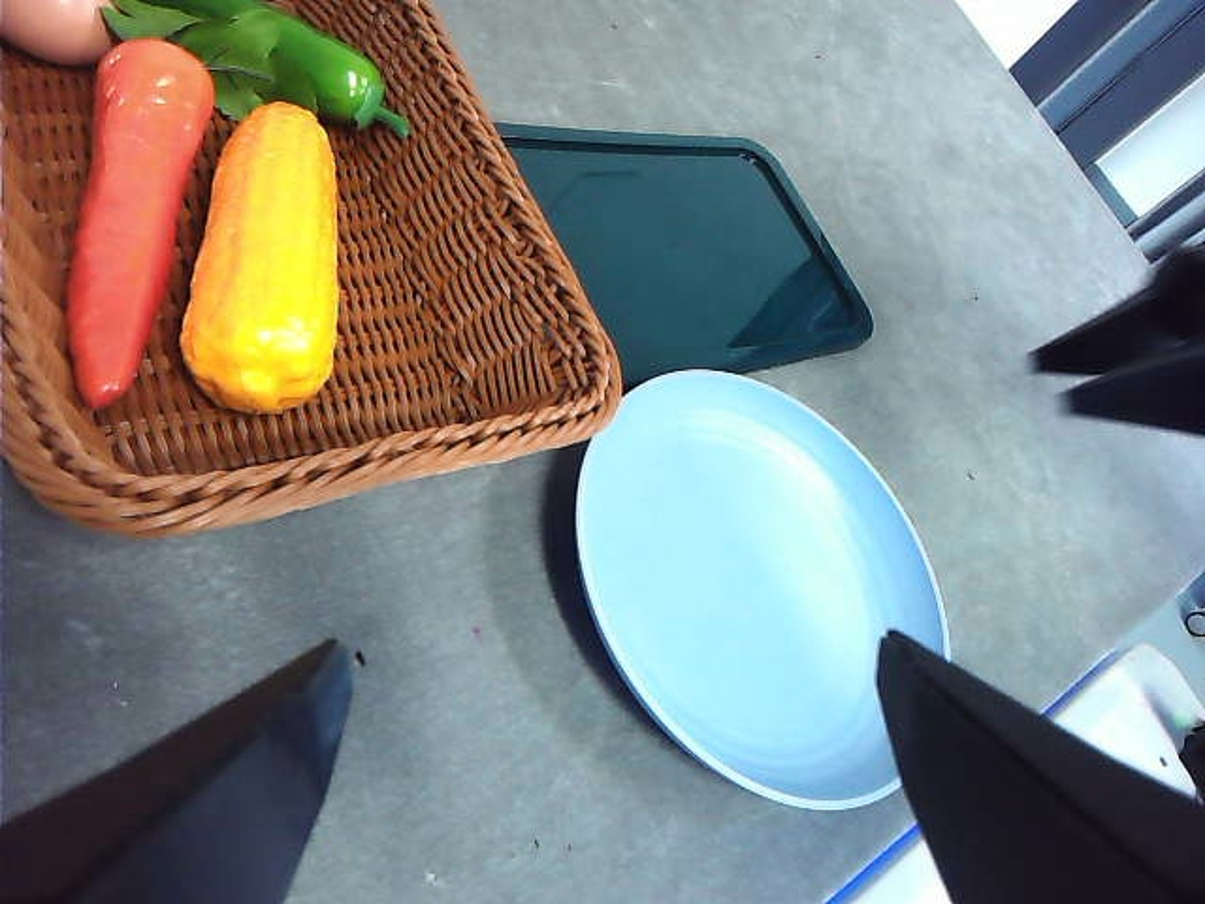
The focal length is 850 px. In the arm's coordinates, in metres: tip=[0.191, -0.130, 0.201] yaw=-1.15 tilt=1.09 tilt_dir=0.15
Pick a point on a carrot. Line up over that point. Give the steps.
Carrot: at (127, 208)
Spot straight below the gripper: (335, 898)
Offset right in the picture ≈ -0.117 m
Offset up in the picture ≈ 0.184 m
Picture right, in the arm's axes = (cos(yaw), sin(yaw)) = (cos(-1.15), sin(-1.15)) = (0.408, -0.913)
Picture up, in the arm's axes = (-sin(yaw), cos(yaw)) = (0.913, 0.408)
Move = offset right × picture right + offset up × picture up = -0.117 × (0.408, -0.913) + 0.184 × (0.913, 0.408) = (0.120, 0.182) m
Target = tip + move = (0.191, -0.130) + (0.120, 0.182) = (0.311, 0.052) m
Distance to move = √(0.120² + 0.182²) = 0.218 m
Lined up before moving (within 0.02 m)? 0.218 ≥ 0.02, so no
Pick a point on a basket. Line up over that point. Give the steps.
Basket: at (471, 358)
Spot straight below the gripper: (335, 898)
Offset right in the picture ≈ 0.009 m
Offset up in the picture ≈ 0.196 m
Picture right, in the arm's axes = (cos(yaw), sin(yaw)) = (cos(-1.15), sin(-1.15)) = (0.408, -0.913)
Picture up, in the arm's axes = (-sin(yaw), cos(yaw)) = (0.913, 0.408)
Move = offset right × picture right + offset up × picture up = 0.009 × (0.408, -0.913) + 0.196 × (0.913, 0.408) = (0.183, 0.072) m
Target = tip + move = (0.191, -0.130) + (0.183, 0.072) = (0.374, -0.058) m
Distance to move = √(0.183² + 0.072²) = 0.197 m
Lined up before moving (within 0.02 m)? 0.197 ≥ 0.02, so no
